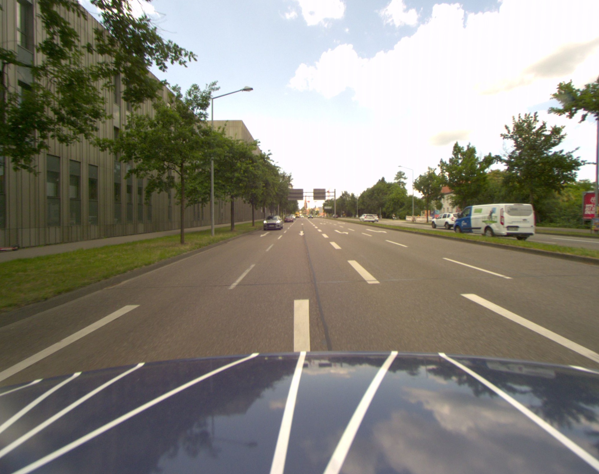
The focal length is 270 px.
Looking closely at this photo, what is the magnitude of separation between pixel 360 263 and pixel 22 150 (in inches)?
378

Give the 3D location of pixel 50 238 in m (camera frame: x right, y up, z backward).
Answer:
(-12.61, -0.05, -13.93)

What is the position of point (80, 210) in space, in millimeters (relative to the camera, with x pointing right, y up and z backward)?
(-12560, 1540, -15629)

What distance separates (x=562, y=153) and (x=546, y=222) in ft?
40.4

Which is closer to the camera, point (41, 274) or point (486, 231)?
point (41, 274)

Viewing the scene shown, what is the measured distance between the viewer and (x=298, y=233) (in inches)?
884

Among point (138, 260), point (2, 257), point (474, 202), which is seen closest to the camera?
point (138, 260)

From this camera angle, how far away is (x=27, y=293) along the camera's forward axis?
19.7 feet

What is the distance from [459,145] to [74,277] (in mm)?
38627

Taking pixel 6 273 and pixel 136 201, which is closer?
pixel 6 273

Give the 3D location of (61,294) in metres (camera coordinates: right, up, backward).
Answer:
(-4.91, -1.16, -5.75)

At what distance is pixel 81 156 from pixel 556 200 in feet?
145

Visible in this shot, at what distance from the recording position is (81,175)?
1565 centimetres

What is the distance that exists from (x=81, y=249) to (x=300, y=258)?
10887mm

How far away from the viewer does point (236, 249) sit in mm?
13677

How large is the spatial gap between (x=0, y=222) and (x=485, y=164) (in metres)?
38.4

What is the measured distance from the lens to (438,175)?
35170 mm

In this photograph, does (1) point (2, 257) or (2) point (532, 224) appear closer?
(1) point (2, 257)

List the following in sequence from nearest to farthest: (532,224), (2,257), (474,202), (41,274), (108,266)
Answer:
(41,274)
(108,266)
(2,257)
(532,224)
(474,202)

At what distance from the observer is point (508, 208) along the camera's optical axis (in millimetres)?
13362

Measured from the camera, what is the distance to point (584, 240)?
50.0ft

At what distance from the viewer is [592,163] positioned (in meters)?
20.7

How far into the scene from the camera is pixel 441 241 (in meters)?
13.9
